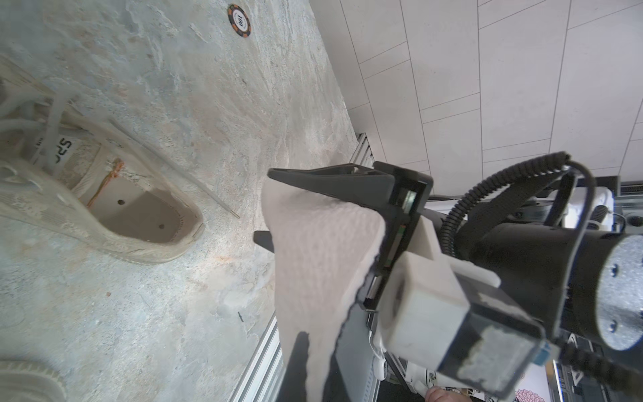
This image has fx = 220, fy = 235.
200 mm forward along the gripper axis — would that still leave it short of the shoe near (81, 185)?

no

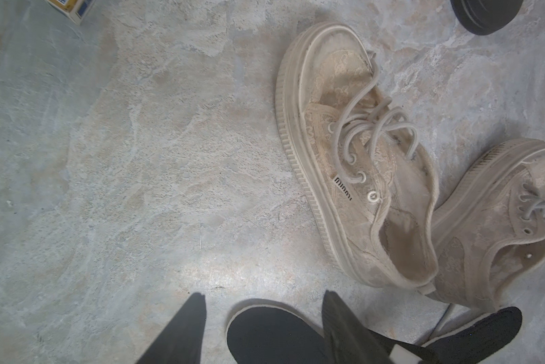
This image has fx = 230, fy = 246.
200 mm forward along the gripper axis — would that still leave it short of the shoe near (364, 169)?

no

